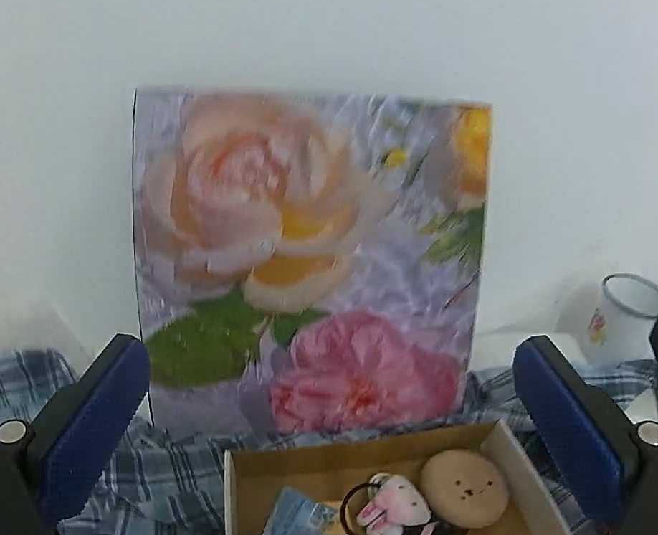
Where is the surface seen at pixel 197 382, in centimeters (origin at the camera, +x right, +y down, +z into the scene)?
(-11.2, 10.1, 36.0)

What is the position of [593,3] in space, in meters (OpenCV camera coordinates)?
(0.296, -0.280, 0.357)

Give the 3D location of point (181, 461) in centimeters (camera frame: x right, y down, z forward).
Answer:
(-11.8, 16.0, 32.1)

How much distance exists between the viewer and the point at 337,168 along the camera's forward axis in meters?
0.335

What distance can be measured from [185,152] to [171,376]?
187mm

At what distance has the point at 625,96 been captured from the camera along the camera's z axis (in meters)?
0.423

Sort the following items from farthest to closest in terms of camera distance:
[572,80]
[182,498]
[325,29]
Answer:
[572,80], [325,29], [182,498]

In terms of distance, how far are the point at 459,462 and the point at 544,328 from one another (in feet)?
1.020

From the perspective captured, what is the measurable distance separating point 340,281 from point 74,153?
0.255 m

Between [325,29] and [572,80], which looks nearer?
[325,29]

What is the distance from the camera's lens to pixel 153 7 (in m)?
0.286

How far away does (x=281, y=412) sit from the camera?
0.379 meters

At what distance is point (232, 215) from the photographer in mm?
332

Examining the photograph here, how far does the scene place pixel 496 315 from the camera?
0.537 metres

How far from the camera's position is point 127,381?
0.097 m

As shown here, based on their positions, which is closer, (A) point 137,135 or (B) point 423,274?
(A) point 137,135

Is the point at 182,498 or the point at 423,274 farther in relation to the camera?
the point at 423,274

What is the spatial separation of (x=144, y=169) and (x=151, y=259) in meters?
0.071

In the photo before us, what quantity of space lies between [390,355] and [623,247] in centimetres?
41.5

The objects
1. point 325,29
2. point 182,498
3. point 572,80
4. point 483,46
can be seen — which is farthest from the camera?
point 572,80

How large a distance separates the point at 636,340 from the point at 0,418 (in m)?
0.648

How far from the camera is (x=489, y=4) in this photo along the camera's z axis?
1.120ft

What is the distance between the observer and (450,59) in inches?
14.25
